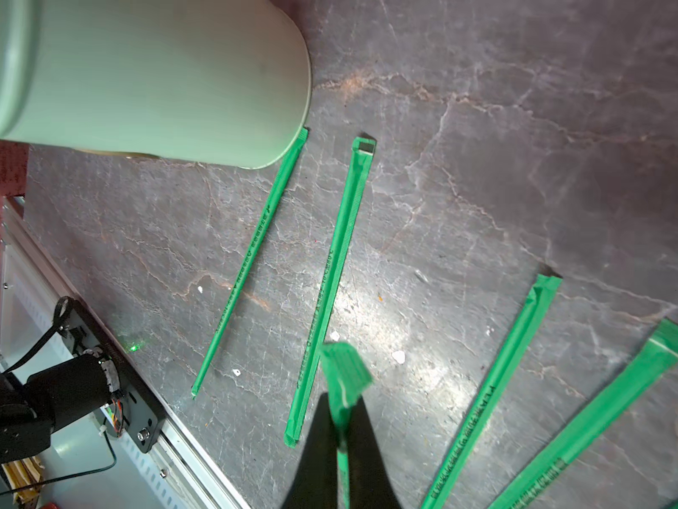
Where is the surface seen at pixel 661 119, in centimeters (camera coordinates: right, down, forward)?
(14.2, -5.5, 12.1)

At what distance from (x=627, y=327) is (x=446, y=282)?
0.282 ft

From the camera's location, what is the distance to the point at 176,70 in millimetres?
125

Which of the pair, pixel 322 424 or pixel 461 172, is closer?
pixel 322 424

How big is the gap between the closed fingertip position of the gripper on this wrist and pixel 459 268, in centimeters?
10.8

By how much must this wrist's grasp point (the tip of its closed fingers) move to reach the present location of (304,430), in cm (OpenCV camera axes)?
(-3.1, 8.9, 14.7)

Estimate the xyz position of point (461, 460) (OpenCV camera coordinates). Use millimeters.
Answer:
(79, 123, 185)

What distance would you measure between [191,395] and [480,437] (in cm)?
27.7

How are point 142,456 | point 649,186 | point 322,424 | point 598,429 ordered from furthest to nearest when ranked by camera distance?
point 142,456, point 598,429, point 649,186, point 322,424

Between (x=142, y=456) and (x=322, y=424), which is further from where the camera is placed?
(x=142, y=456)

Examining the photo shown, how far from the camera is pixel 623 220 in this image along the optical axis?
0.13 meters

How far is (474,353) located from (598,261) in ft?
0.25

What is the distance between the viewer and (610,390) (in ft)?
0.47

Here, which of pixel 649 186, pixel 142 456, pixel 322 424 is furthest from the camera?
pixel 142 456

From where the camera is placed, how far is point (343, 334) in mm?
211

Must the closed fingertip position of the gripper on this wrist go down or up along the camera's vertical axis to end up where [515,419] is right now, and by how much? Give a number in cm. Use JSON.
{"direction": "down", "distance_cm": 4.1}

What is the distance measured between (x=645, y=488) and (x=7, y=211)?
744mm

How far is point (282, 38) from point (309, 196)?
0.294 feet

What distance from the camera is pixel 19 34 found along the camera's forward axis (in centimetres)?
8.6

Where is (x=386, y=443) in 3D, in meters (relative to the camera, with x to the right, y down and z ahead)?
(0.035, 0.128, 0.209)

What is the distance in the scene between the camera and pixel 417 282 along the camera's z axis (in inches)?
7.10

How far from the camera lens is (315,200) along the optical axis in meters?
0.20

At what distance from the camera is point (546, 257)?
0.486ft

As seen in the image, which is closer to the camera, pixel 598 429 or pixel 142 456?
pixel 598 429

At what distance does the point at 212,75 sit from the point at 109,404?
0.40m

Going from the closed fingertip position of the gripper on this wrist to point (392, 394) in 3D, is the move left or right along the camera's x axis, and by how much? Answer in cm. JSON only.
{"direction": "right", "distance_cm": 3.5}

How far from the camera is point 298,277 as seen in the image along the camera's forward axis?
0.724 feet
